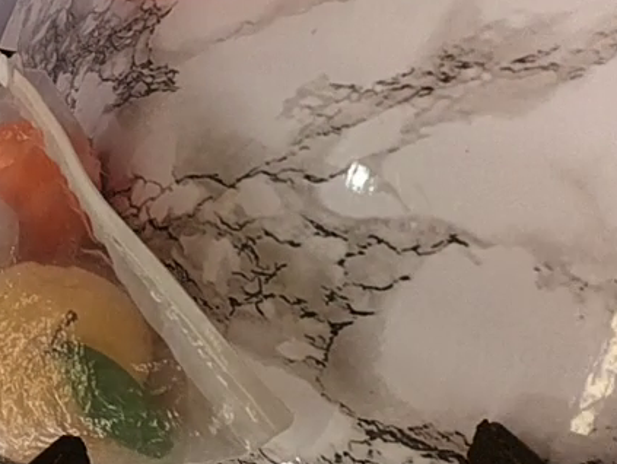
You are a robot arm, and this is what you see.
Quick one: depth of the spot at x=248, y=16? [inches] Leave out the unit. 7.4
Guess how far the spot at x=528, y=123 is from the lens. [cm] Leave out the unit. 11.0
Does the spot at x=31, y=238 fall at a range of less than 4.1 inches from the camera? nope
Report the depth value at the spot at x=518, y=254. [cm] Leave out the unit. 10.7
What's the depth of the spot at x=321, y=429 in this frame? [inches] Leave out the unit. 5.1
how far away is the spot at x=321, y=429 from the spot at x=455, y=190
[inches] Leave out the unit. 2.8
